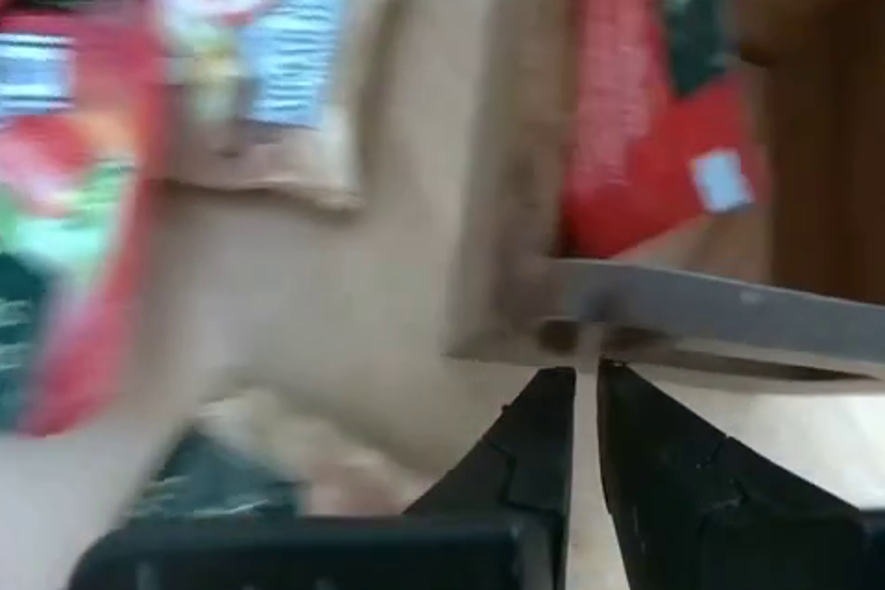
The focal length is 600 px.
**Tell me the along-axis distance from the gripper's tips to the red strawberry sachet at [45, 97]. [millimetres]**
12

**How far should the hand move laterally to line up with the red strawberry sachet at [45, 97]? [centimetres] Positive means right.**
-9.4

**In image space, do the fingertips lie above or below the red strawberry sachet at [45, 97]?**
below

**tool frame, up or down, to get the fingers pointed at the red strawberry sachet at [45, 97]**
up

